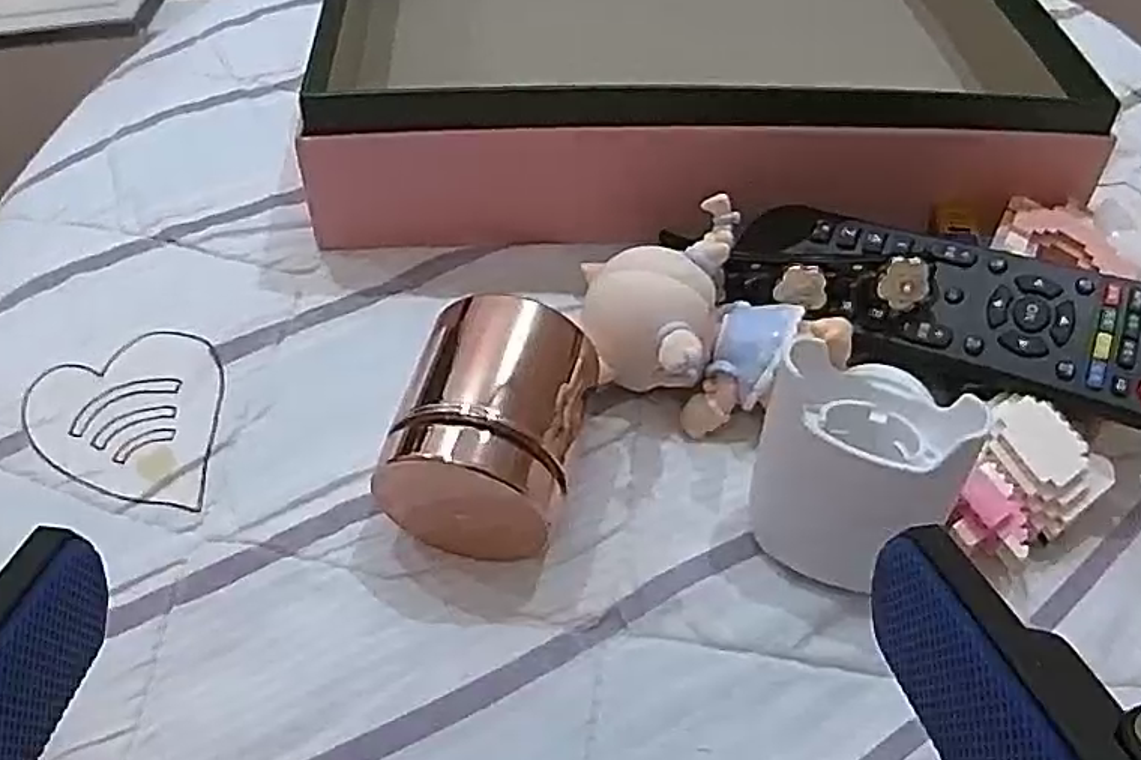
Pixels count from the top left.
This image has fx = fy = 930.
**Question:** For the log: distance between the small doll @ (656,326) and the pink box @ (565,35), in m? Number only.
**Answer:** 0.189

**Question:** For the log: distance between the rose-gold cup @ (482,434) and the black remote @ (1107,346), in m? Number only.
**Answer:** 0.174

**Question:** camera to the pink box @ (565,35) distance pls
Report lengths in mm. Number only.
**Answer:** 391

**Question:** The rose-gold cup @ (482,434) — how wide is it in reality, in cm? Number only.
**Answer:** 4.1

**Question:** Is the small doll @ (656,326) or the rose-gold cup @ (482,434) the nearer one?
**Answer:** rose-gold cup

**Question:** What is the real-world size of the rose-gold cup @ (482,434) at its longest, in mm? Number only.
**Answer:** 65

